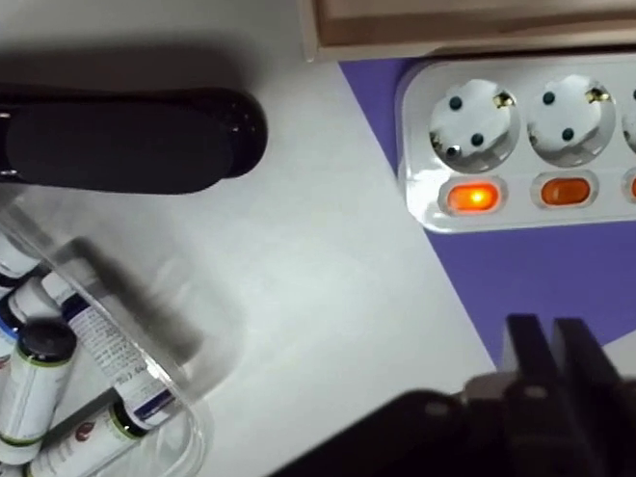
How far back from the lens is the end switch @ (472,196)? Answer in millimeters. -> It's roughly 304 millimeters from the lens.
Find the distance between the black stapler @ (92,139) and the camera. Answer in millimeters. -> Depth: 283 millimeters.
Roughly how far is the black stapler @ (92,139) from the purple sheet @ (613,271) in the actual scene? Answer in millimeters. -> I'd say 253 millimeters.
What's the spatial distance between the end switch @ (472,196) and the point at (603,77)? Answer in millimeters. -> I get 74 millimeters.
Tell me the distance from the viewpoint to the point at (97,354). Answer in millimeters. -> 334 millimeters.
Is it the point at (603,77) or the purple sheet @ (613,271) that's closer to the camera? -> The point at (603,77) is closest.
What's the as-the-crow-flies distance from the point at (374,236) to the point at (101,174)? Answer in millimeters. -> That's roughly 128 millimeters.
Can you tell how far the point at (77,265) is from the camera? Answer in millimeters. -> It's about 338 millimeters away.
